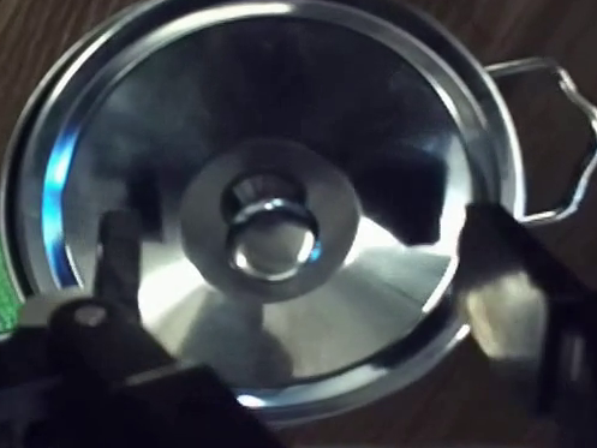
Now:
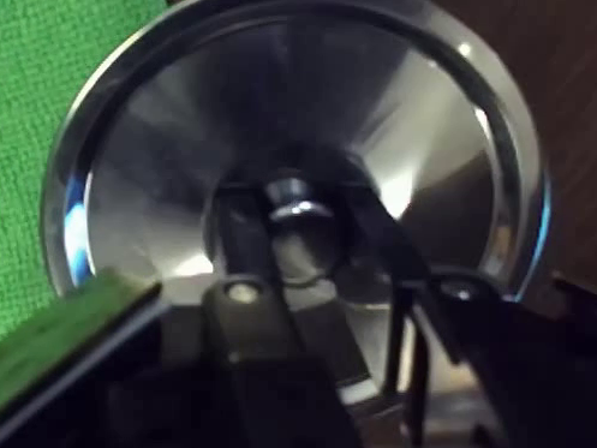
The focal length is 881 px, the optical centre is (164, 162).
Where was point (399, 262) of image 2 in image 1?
on the gripper
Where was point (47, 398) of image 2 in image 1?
on the gripper
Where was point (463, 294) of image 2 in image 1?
on the gripper
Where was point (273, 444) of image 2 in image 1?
on the gripper
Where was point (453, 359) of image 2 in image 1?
on the gripper
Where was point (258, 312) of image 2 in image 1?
on the gripper
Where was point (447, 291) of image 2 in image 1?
on the gripper
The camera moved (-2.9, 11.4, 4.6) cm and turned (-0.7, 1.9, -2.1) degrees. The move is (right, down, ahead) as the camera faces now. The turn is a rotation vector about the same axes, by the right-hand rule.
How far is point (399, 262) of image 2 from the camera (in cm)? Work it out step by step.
Same point in image 1: it moves with the camera, so can't triangulate
Depth ~ 13.9 cm
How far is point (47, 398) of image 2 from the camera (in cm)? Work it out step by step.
Same point in image 1: it moves with the camera, so can't triangulate
Depth ~ 10.5 cm
